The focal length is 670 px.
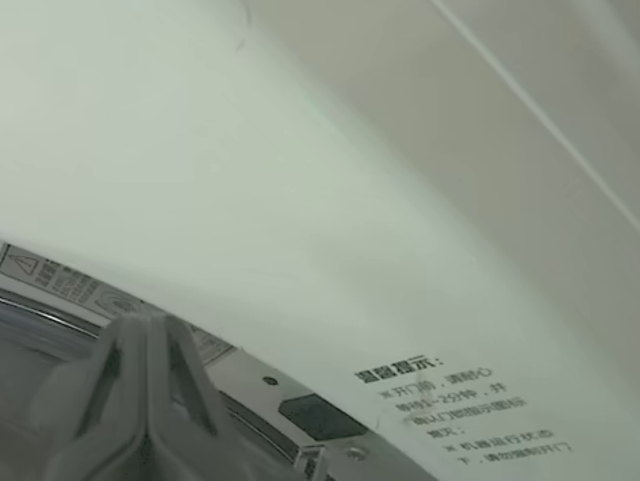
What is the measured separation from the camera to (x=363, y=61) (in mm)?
117

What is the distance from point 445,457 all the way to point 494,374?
0.038 metres

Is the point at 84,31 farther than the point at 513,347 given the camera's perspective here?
No

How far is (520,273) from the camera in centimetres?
13.1

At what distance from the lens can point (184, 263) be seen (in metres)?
0.138

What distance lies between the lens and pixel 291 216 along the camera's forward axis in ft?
0.401

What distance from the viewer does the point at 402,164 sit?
4.57 inches

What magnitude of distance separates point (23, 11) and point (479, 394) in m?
0.117

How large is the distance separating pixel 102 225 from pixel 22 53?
4.2cm

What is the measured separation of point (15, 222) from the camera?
5.51 inches

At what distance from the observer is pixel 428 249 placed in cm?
12.4

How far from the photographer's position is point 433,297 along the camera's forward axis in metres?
0.131

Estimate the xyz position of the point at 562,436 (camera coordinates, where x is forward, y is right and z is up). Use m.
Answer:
(0.160, 0.049, -0.042)

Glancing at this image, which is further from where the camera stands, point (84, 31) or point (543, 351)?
point (543, 351)

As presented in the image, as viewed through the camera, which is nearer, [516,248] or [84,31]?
[84,31]

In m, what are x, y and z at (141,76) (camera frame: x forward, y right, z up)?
(0.105, -0.028, 0.027)

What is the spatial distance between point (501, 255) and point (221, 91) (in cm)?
5.8

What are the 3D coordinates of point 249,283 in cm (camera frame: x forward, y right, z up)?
(13.8, -1.4, -0.9)

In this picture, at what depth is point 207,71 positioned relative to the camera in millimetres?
103

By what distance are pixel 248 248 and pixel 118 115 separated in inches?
1.45

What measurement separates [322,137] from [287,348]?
5.9cm
